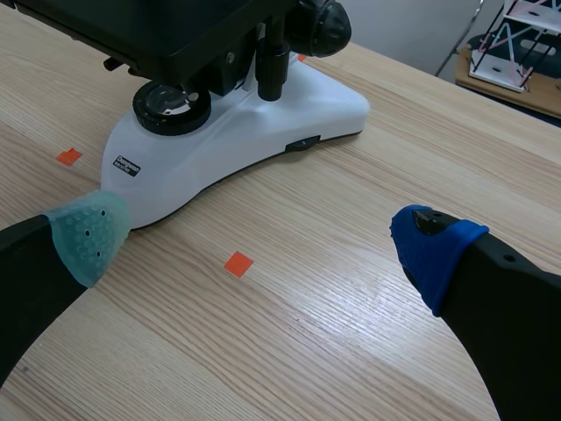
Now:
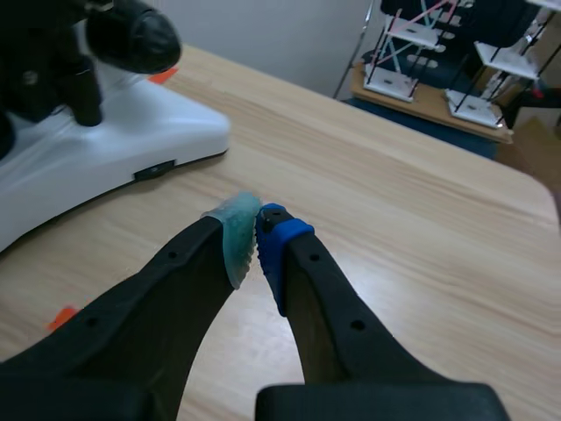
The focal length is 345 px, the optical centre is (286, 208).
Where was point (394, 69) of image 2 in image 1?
[507, 56]
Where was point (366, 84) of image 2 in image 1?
[472, 72]
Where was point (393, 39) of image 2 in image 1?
[510, 23]
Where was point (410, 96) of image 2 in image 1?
[522, 85]
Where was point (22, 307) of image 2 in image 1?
[204, 247]
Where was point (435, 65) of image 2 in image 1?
[553, 52]
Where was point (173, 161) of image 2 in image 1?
[319, 137]
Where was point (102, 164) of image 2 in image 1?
[267, 134]
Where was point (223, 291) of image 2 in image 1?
on the gripper
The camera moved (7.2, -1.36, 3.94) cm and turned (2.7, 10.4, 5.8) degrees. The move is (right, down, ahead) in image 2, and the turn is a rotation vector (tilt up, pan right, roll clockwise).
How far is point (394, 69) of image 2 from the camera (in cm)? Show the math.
In image 1: (507, 56)
Lens distortion: small
Without the rotation = (507, 56) rotated by (-2.7, -10.4, -5.8) degrees = (411, 71)
Disparity in x = 411 - 394 = 17 px
Pixels from centre = 411 - 286 = 125 px
Depth = (focal length * move right - pixels from centre * move ahead) / disparity = (345 * 7.2 - 125 * 3.94) / 17 = (2484 - 492.5) / 17 = 1991.5 / 17 = 117.1 cm
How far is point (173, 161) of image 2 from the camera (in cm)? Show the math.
In image 1: (319, 137)
Lens distortion: small
Without the rotation = (319, 137) rotated by (-2.7, -10.4, -5.8) degrees = (250, 154)
Disparity in x = 250 - 173 = 77 px
Pixels from centre = 250 - 286 = -36 px
Depth = (focal length * move right - pixels from centre * move ahead) / disparity = (345 * 7.2 - (-36) * 3.94) / 77 = (2484 - (-141.84)) / 77 = 2625.84 / 77 = 34.1 cm
